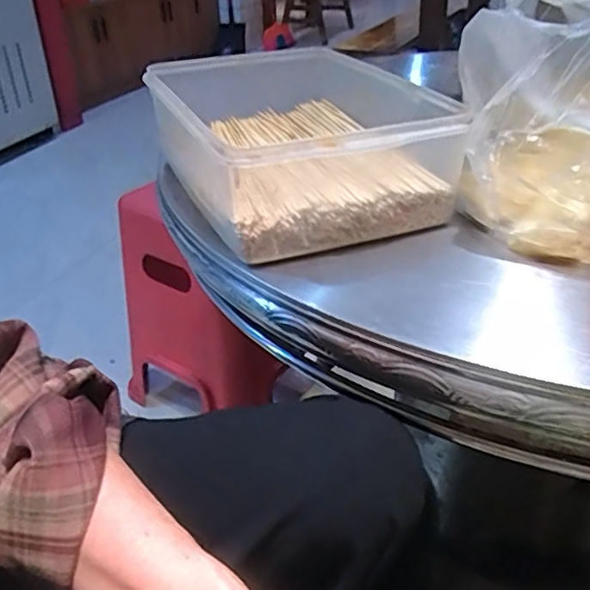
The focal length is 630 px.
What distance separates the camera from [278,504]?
13.94 inches

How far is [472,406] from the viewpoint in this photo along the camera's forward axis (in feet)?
1.184

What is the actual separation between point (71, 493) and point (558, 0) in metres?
0.477

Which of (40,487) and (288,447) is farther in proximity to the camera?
(288,447)

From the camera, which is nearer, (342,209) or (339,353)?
(339,353)

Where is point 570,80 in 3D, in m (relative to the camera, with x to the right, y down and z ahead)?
(0.174, -0.136, 0.399)

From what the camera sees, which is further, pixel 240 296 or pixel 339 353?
pixel 240 296

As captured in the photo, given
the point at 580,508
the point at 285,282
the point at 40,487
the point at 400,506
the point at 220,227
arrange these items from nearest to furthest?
the point at 40,487 → the point at 400,506 → the point at 285,282 → the point at 220,227 → the point at 580,508

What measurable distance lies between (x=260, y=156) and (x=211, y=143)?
36mm

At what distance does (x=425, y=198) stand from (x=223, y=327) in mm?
701

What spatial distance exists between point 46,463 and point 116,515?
45 millimetres

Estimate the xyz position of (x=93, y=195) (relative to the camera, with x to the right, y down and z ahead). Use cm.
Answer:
(-76.8, -38.1, 237.9)

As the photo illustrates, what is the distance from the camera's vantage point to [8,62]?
253.5cm

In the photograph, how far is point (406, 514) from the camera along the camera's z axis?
1.221 ft

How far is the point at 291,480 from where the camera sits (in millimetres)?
364

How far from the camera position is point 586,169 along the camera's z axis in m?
0.414

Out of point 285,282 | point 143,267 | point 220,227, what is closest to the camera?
point 285,282

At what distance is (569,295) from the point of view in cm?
40.7

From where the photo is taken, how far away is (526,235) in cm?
43.8

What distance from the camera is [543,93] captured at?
1.390 feet

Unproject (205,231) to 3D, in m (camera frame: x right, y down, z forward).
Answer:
(-0.070, -0.050, 0.490)

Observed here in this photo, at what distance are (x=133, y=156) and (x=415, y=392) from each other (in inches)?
87.83

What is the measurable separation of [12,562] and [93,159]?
7.749ft
